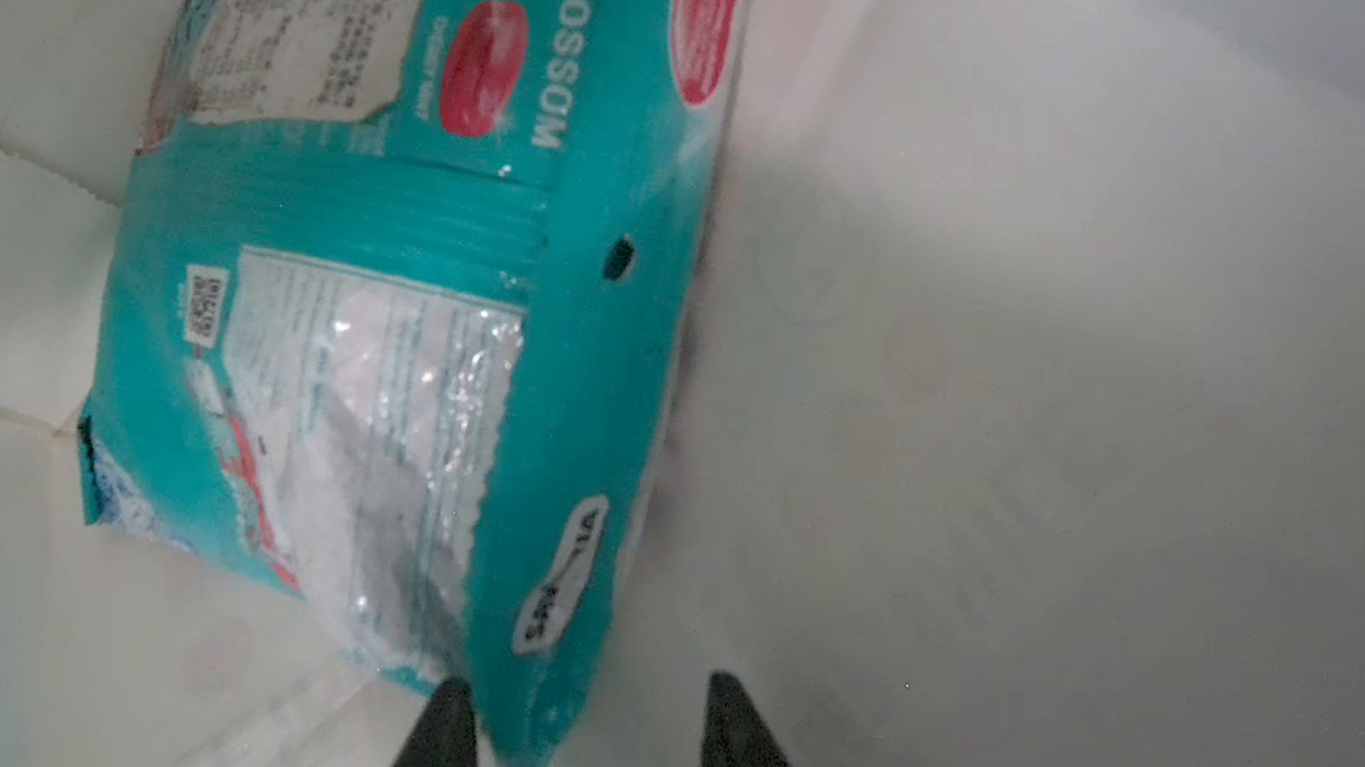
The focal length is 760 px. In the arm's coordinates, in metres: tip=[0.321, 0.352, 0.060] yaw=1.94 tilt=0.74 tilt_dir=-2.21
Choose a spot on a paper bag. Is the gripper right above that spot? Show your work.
Paper bag: pixel (1173, 100)
Spot straight below the gripper: (679, 616)
Gap right in the picture ≈ 0.076 m
Gap up in the picture ≈ 0.076 m
Picture right, in the arm's axes = (cos(yaw), sin(yaw)) = (cos(1.94), sin(1.94)) = (-0.361, 0.933)
Picture up, in the arm's axes = (-sin(yaw), cos(yaw)) = (-0.933, -0.361)
Move = gap right * picture right + gap up * picture up = 0.076 * (-0.361, 0.933) + 0.076 * (-0.933, -0.361) = (-0.098, 0.043) m
New position = tip + move = (0.321, 0.352) + (-0.098, 0.043) = (0.223, 0.395) m
Length of the move = sqrt((-0.098)^2 + 0.043^2) = 0.107 m
Lined up (within 0.02 m)? 0.107 >= 0.02, so no
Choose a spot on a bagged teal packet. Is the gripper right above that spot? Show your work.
Bagged teal packet: pixel (365, 231)
Spot straight below the gripper: (679, 616)
Gap right in the picture ≈ -0.031 m
Gap up in the picture ≈ 0.059 m
Picture right, in the arm's axes = (cos(yaw), sin(yaw)) = (cos(1.94), sin(1.94)) = (-0.361, 0.933)
Picture up, in the arm's axes = (-sin(yaw), cos(yaw)) = (-0.933, -0.361)
Move = gap right * picture right + gap up * picture up = -0.031 * (-0.361, 0.933) + 0.059 * (-0.933, -0.361) = (-0.044, -0.050) m
New position = tip + move = (0.321, 0.352) + (-0.044, -0.050) = (0.277, 0.302) m
Length of the move = sqrt((-0.044)^2 + (-0.050)^2) = 0.067 m
Lined up (within 0.02 m)? 0.067 >= 0.02, so no
